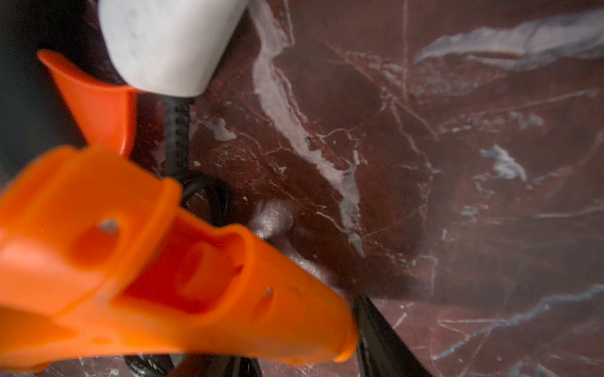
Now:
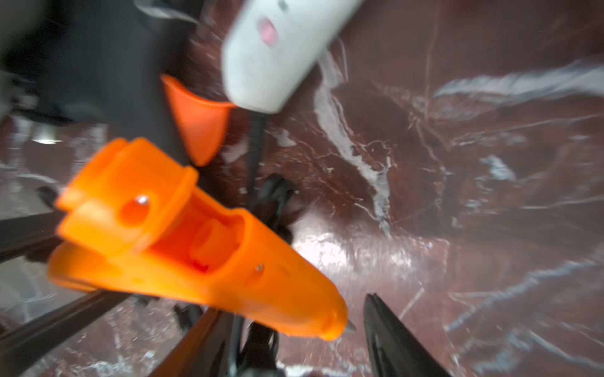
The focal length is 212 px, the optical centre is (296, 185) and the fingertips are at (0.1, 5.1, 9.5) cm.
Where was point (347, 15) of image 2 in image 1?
out of view
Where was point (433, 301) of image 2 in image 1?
[418, 328]
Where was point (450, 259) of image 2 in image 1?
[438, 280]
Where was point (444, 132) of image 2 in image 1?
[430, 114]
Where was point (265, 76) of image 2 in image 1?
[159, 39]
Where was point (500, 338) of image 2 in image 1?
[501, 371]
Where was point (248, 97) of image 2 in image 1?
[145, 74]
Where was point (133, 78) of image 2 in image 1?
out of view
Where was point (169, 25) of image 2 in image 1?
out of view
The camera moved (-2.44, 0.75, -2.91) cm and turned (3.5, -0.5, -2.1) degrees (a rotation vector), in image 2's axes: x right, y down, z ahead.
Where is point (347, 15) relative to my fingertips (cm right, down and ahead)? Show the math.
In image 1: out of view, so can't triangulate
Depth by eye ≈ 8.4 cm
Right of the camera ≈ 2.0 cm
Down from the camera ≈ -6.3 cm
Offset = (right, down, depth) − fingertips = (2.0, -6.3, 8.4) − (0.1, 5.1, 9.5) = (1.9, -11.4, -1.1) cm
If I closed now, would that point be between the fingertips? no
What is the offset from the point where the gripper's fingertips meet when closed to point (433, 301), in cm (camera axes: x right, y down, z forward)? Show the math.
In image 1: (418, 328)
Lens distortion: small
With the camera's turn undone = (418, 328) rotated by (-3.5, 0.5, 2.1) degrees = (420, 353)
Disparity in y = 353 − 301 = 52 px
Pixels from centre = 353 − 185 = 168 px
Depth = (focal length × move down − pixels from centre × move ahead) ÷ disparity = (212 × 0.75 − 168 × (-2.91)) ÷ 52 = (159 − (-488.88)) ÷ 52 = 647.88 ÷ 52 = 12.5 cm
Right of the camera ≈ 8.1 cm
Down from the camera ≈ 6.4 cm
Offset = (right, down, depth) − fingertips = (8.1, 6.4, 12.5) − (0.1, 5.1, 9.5) = (8.0, 1.3, 3.0) cm
If I closed now, would that point be between the fingertips? no
